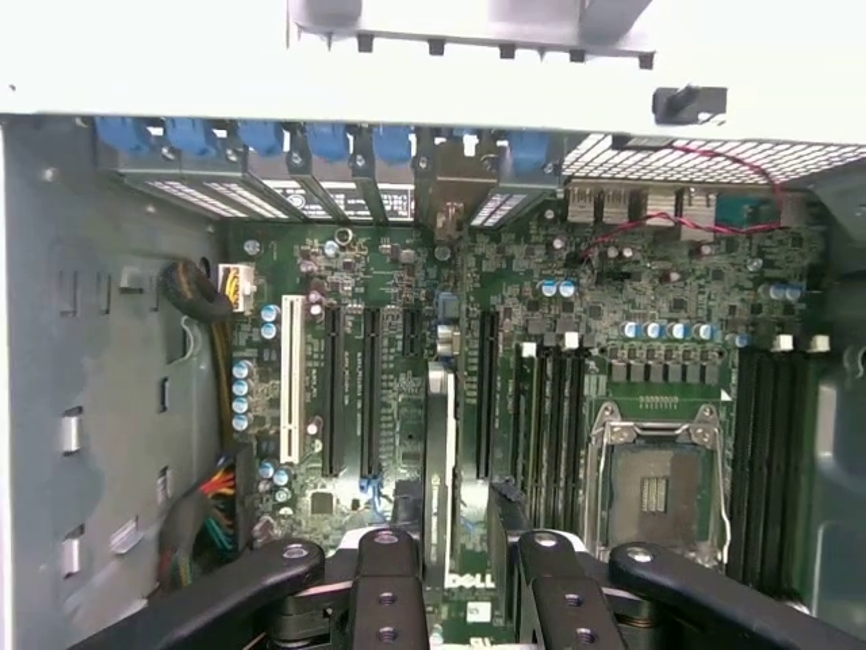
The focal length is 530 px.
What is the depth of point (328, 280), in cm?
28.1
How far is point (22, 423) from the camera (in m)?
0.142
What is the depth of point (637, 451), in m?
0.290
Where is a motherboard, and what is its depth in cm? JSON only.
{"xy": [560, 355], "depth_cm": 28.2}
